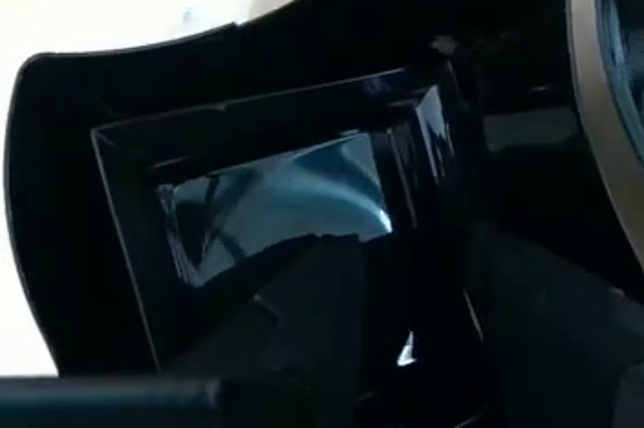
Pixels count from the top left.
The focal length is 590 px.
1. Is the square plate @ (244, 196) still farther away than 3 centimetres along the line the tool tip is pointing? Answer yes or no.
no
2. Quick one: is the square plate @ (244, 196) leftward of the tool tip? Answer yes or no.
yes
